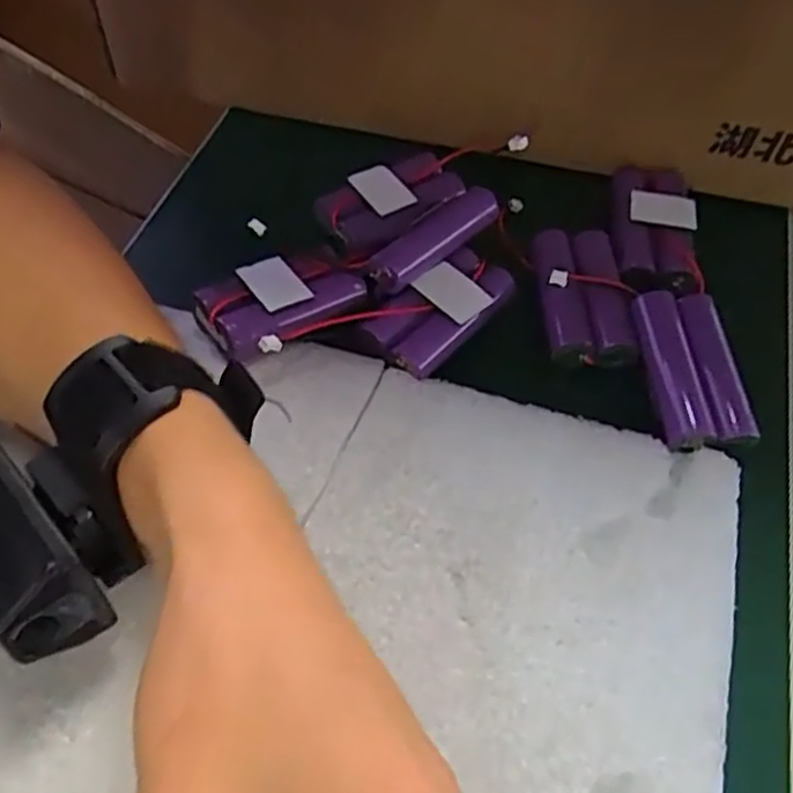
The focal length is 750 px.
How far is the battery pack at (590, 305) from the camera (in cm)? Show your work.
Edges: (581, 231), (605, 366)
Physical span ≈ 5.9 cm
Apparent span = sqrt((605 - 581)^2 + (366 - 231)^2) = 137 px
Depth = focal length * physical span / apparent span = 750 * 5.9 / 137 = 32.3 cm
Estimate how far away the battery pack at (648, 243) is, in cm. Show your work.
Edges: (642, 167), (657, 288)
Physical span ≈ 5.8 cm
Apparent span = sqrt((657 - 642)^2 + (288 - 167)^2) = 122 px
Depth = focal length * physical span / apparent span = 750 * 5.8 / 122 = 35.7 cm
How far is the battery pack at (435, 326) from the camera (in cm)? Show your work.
Edges: (386, 358), (494, 266)
Physical span ≈ 6.1 cm
Apparent span = sqrt((494 - 386)^2 + (358 - 266)^2) = 142 px
Depth = focal length * physical span / apparent span = 750 * 6.1 / 142 = 32.2 cm
